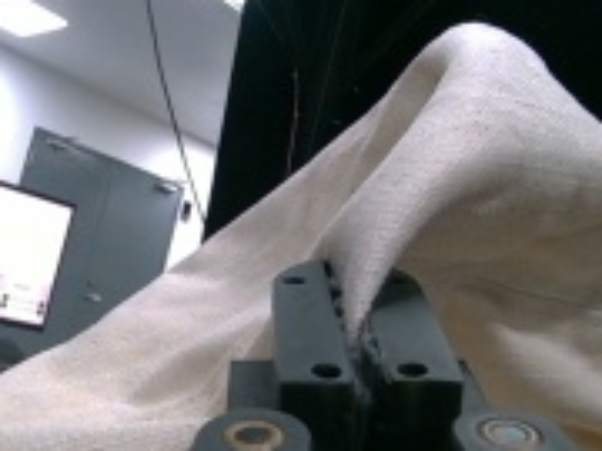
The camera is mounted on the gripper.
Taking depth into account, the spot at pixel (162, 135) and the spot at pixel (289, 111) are 4.36 metres apart.
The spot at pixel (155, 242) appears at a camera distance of 5.78 metres.
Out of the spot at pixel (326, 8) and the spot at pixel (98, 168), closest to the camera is the spot at pixel (326, 8).
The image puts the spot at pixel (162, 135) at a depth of 6.01 metres.
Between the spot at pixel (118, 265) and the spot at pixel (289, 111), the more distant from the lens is the spot at pixel (118, 265).
